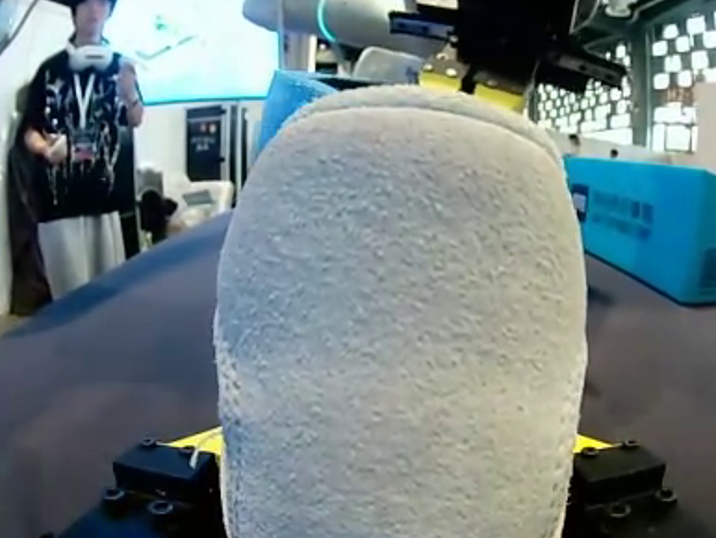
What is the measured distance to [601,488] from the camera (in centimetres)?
6.2

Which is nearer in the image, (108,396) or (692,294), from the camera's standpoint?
(108,396)

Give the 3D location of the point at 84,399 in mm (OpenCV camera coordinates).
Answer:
(-155, 71, 170)

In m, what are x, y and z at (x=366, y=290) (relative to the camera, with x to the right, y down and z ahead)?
(0.001, 0.003, 0.060)

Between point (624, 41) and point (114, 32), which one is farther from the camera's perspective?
point (624, 41)

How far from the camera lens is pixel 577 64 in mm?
162

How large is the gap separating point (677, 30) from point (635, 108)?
5.498ft

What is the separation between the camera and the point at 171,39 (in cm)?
148.7

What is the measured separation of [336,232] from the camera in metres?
0.062

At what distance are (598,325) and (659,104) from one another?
670.1cm

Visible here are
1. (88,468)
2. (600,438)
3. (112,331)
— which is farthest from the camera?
(112,331)

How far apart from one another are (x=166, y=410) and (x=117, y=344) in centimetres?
10.0

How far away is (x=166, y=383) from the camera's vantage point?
7.74 inches

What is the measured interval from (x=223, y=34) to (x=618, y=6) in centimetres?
606.1

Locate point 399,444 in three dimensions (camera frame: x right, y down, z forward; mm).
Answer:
(6, 27, 55)

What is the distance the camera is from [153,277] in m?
0.384

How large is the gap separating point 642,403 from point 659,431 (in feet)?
0.088

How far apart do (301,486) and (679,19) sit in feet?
23.556

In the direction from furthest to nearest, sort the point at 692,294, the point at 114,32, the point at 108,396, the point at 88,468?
the point at 114,32 → the point at 692,294 → the point at 108,396 → the point at 88,468

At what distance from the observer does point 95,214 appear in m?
1.116

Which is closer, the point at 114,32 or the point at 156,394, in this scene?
the point at 156,394

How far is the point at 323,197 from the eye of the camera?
64 millimetres

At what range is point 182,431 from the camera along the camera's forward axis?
6.22 inches
